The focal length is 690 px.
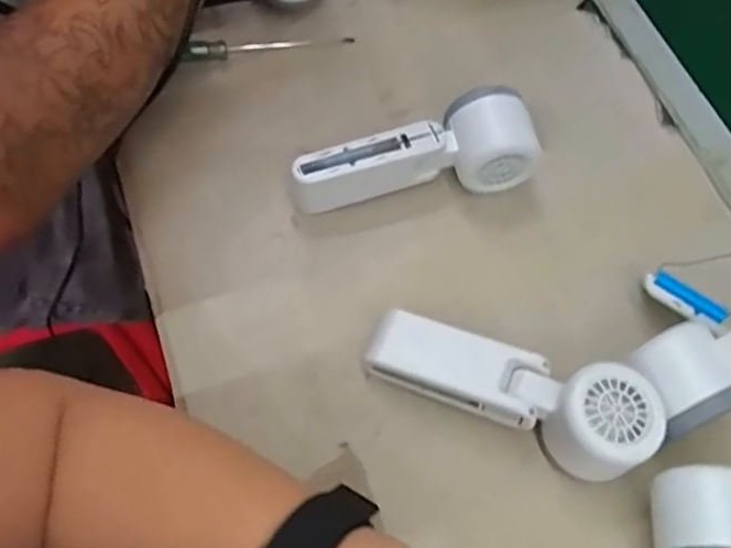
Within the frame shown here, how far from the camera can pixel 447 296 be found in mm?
454

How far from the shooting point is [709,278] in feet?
1.399

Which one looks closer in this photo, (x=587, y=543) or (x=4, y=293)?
(x=587, y=543)

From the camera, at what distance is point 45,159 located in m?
0.383

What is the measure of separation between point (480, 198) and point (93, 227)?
33.8cm

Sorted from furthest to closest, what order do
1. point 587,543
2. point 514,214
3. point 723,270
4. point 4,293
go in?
point 4,293 > point 514,214 > point 723,270 > point 587,543

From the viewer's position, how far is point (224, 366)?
415mm

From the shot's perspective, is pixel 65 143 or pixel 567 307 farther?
pixel 567 307

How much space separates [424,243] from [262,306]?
0.117 m

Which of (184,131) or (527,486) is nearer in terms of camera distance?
(527,486)

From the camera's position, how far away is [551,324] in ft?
1.455

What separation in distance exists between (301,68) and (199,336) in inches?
8.79

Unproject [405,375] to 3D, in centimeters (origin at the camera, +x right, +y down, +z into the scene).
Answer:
(2.3, 5.9, 39.8)

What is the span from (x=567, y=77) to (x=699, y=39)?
1.086 metres

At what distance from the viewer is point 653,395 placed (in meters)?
0.374

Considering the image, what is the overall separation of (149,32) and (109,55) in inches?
1.09

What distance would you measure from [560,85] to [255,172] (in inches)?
9.36

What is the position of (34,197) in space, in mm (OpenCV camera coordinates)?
(-184, -43, 393)

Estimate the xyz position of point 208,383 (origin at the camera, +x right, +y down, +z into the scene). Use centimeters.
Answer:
(-9.2, 6.4, 40.9)

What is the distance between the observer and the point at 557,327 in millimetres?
442

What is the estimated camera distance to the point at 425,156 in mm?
445

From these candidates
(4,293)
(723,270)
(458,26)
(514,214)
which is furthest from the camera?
(4,293)

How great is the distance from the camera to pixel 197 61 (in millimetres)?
510
